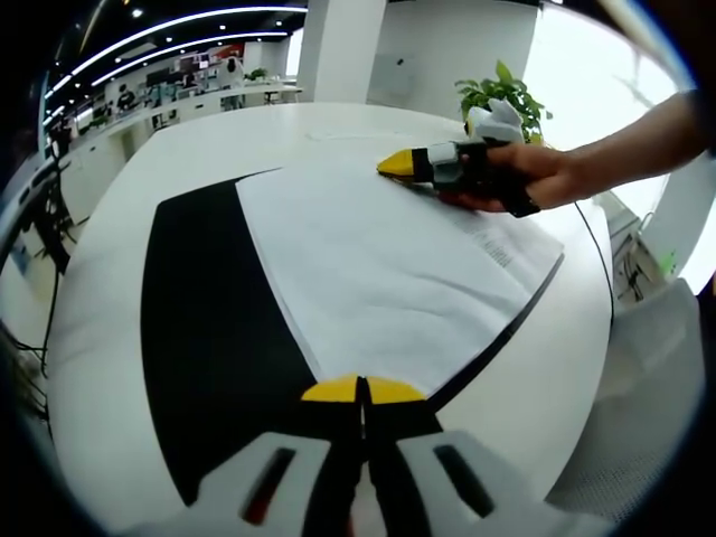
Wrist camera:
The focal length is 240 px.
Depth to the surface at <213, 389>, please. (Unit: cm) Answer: 10.1 cm or so.
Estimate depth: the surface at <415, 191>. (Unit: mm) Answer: It's roughly 276 mm from the lens.
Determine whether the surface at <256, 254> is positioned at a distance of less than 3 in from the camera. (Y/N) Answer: N
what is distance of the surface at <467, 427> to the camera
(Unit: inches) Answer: The surface at <467, 427> sits about 4.2 in away.
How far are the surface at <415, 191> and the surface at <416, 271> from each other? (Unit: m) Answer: Looks like 0.136 m.
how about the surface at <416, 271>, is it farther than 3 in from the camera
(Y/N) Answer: Y
